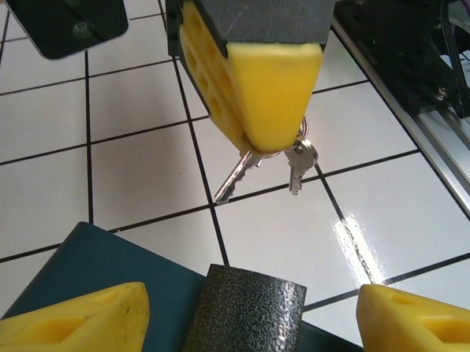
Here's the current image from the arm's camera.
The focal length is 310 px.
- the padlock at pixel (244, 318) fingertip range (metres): 0.007
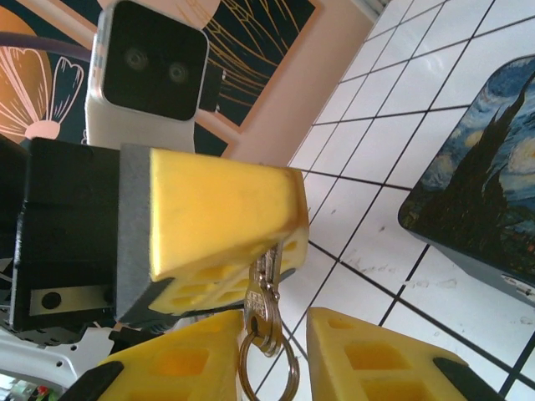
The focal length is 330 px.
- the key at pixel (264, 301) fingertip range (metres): 0.013
